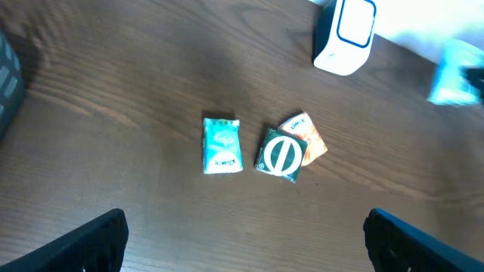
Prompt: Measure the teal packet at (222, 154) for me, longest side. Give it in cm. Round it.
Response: It's about 7 centimetres long.

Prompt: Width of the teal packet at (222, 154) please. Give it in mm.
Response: roughly 49 millimetres

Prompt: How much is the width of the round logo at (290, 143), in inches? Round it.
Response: About 2 inches.

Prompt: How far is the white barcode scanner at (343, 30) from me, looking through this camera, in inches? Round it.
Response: Maybe 16 inches.

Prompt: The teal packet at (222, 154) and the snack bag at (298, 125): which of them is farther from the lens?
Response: The snack bag is the farther one.

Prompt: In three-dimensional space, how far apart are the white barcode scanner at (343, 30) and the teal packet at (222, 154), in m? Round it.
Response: My estimate is 0.30 metres.

